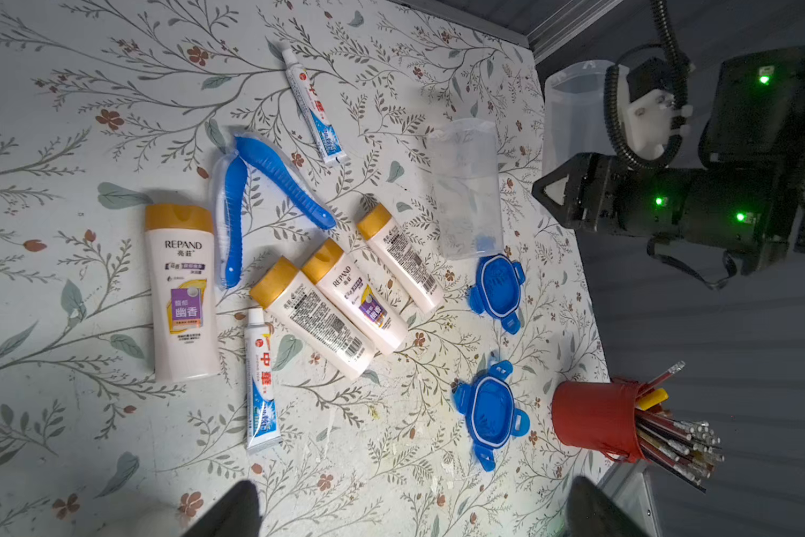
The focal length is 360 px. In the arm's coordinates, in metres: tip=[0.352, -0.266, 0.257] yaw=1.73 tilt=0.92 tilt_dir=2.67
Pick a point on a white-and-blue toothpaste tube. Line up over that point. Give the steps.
White-and-blue toothpaste tube: at (261, 435)
Where the gripper would land: (220, 422)
Error right in the image: about 0.029 m
Error up in the image: about -0.011 m
Image right, in the arm's axes = (cos(yaw), sin(yaw)) = (cos(1.73), sin(1.73)) = (-0.159, 0.987)
Image up, in the arm's axes = (-sin(yaw), cos(yaw)) = (-0.987, -0.159)
Move = error right * image right + error up * image up = 0.029 * (-0.159, 0.987) + (-0.011) * (-0.987, -0.159) = (0.006, 0.030) m
New position = tip + move = (0.352, -0.266) + (0.006, 0.030) = (0.358, -0.236) m
Distance to move = sqrt(0.006^2 + 0.030^2) = 0.031 m
Lined up before the move (within 0.02 m)? 0.031 >= 0.02, so no
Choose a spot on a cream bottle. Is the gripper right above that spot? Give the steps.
Cream bottle: at (332, 272)
Where the gripper would land: (220, 422)
Error right in the image: about 0.075 m
Error up in the image: about 0.118 m
Image right, in the arm's axes = (cos(yaw), sin(yaw)) = (cos(1.73), sin(1.73)) = (-0.159, 0.987)
Image up, in the arm's axes = (-sin(yaw), cos(yaw)) = (-0.987, -0.159)
Move = error right * image right + error up * image up = 0.075 * (-0.159, 0.987) + 0.118 * (-0.987, -0.159) = (-0.128, 0.055) m
New position = tip + move = (0.352, -0.266) + (-0.128, 0.055) = (0.224, -0.211) m
Distance to move = sqrt((-0.128)^2 + 0.055^2) = 0.139 m
Lined up (within 0.02 m)? 0.139 >= 0.02, so no
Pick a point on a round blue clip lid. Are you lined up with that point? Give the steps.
Round blue clip lid: at (493, 297)
Where the gripper would land: (220, 422)
Error right in the image: about 0.320 m
Error up in the image: about 0.130 m
Image right, in the arm's axes = (cos(yaw), sin(yaw)) = (cos(1.73), sin(1.73)) = (-0.159, 0.987)
Image up, in the arm's axes = (-sin(yaw), cos(yaw)) = (-0.987, -0.159)
Move = error right * image right + error up * image up = 0.320 * (-0.159, 0.987) + 0.130 * (-0.987, -0.159) = (-0.179, 0.295) m
New position = tip + move = (0.352, -0.266) + (-0.179, 0.295) = (0.173, 0.029) m
Distance to move = sqrt((-0.179)^2 + 0.295^2) = 0.345 m
Lined up (within 0.02 m)? 0.345 >= 0.02, so no
